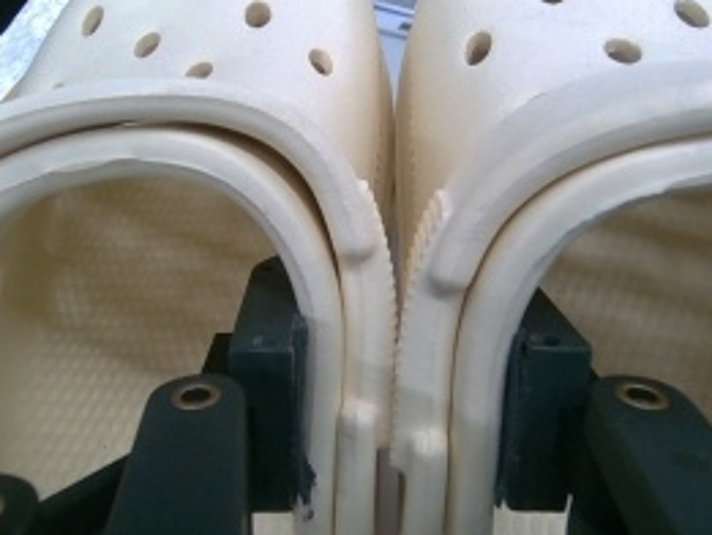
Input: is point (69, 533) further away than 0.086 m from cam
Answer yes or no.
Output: no
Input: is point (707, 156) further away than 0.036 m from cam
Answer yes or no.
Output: yes
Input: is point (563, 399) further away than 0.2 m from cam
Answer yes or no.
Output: no
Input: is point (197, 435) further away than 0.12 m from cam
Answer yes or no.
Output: no
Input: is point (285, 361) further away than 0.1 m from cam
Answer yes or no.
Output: no
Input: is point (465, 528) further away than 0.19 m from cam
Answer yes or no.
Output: no
